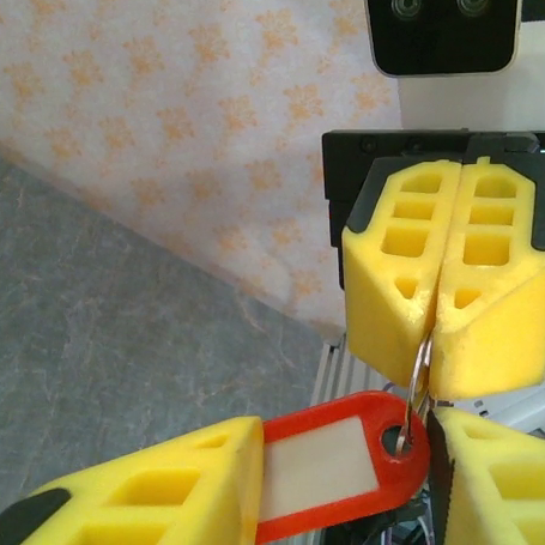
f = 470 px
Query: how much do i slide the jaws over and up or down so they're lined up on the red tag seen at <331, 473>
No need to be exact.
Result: 3 millimetres left, 5 millimetres down
